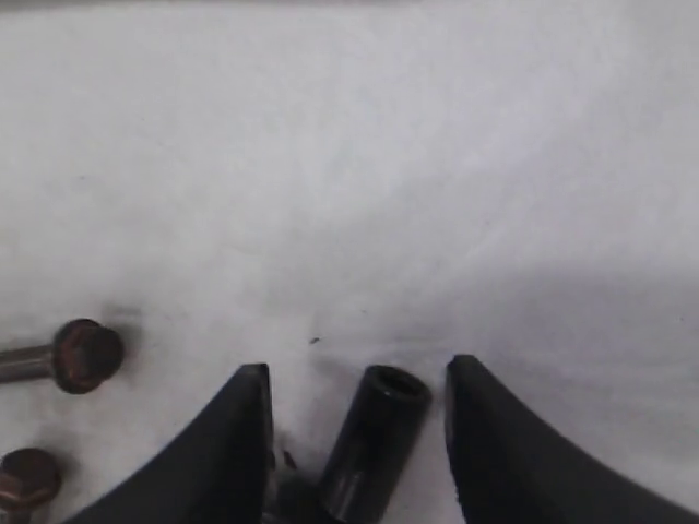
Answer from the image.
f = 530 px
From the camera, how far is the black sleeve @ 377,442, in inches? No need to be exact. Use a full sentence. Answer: From the viewpoint of this photo, the black sleeve @ 377,442 is 5 in away.
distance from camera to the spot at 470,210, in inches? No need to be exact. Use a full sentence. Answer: Relative to the camera, the spot at 470,210 sits at a depth of 5 in.
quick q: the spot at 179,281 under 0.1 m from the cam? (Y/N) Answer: N
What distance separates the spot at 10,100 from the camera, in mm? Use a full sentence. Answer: The z-distance from the camera to the spot at 10,100 is 160 mm.
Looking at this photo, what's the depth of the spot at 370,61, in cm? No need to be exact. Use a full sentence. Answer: Relative to the camera, the spot at 370,61 sits at a depth of 14 cm.
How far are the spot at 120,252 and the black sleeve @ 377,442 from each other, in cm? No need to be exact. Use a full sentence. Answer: The direct distance between the spot at 120,252 and the black sleeve @ 377,442 works out to 9 cm.
